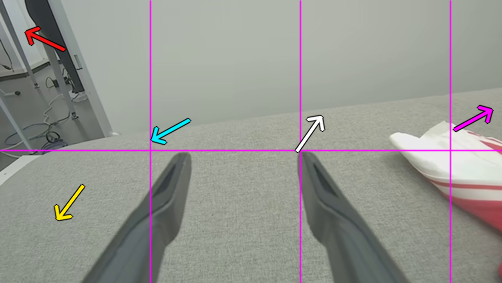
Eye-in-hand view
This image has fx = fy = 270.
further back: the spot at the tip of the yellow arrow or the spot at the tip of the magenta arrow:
spot at the tip of the magenta arrow
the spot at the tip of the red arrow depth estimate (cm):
240
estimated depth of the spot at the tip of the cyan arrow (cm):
41
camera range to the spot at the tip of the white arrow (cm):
42
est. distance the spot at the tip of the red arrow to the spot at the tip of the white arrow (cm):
319
